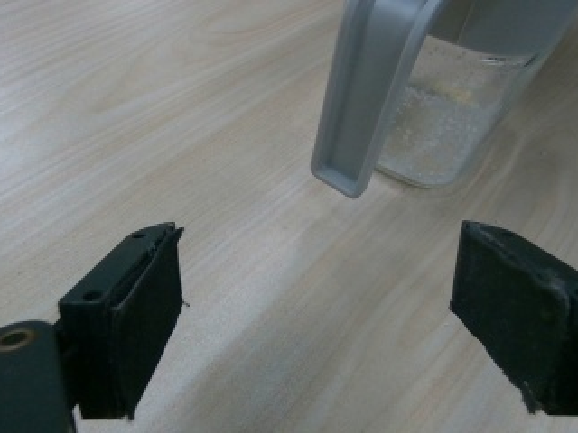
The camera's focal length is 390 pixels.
what is distance of the spot at pixel (x=98, y=414) to the camera
[A] 6.7 centimeters [B] 4.6 centimeters [C] 3.1 centimeters
-> A
what is distance of the spot at pixel (x=91, y=260) to the camera
[A] 1.5 centimeters [B] 3.2 centimeters [C] 6.8 centimeters [D] 14.7 centimeters
-> D
what is distance of the spot at pixel (x=454, y=103) to the camera
[A] 28.5 centimeters [B] 116.6 centimeters [C] 57.6 centimeters [D] 14.1 centimeters
-> D
what is distance of the spot at pixel (x=569, y=287) to the camera
[A] 9.5 centimeters [B] 6.5 centimeters
-> B
what is distance of the spot at pixel (x=112, y=47) to the camera
[A] 22.2 centimeters [B] 93.2 centimeters [C] 191.1 centimeters [D] 45.5 centimeters
-> A
what is distance of the spot at pixel (x=293, y=38) to the camera
[A] 58.7 centimeters [B] 37.4 centimeters [C] 23.8 centimeters
-> C
